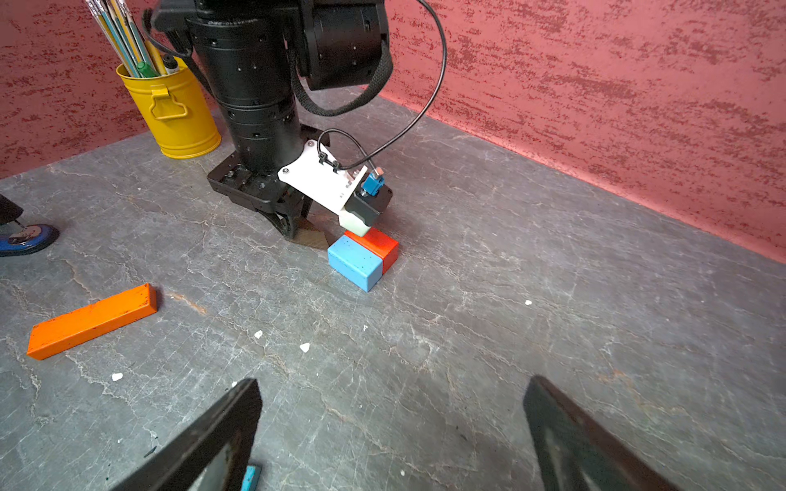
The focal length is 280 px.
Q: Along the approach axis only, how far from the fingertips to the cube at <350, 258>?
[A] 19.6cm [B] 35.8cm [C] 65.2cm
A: A
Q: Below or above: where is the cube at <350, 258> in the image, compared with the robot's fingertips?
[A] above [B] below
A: A
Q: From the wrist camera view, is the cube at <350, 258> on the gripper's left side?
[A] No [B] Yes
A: B
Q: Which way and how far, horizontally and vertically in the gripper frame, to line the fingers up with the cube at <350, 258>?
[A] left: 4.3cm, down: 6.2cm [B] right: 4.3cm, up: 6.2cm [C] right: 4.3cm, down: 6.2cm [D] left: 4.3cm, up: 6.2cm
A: A
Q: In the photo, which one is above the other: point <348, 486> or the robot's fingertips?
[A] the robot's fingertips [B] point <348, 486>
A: A
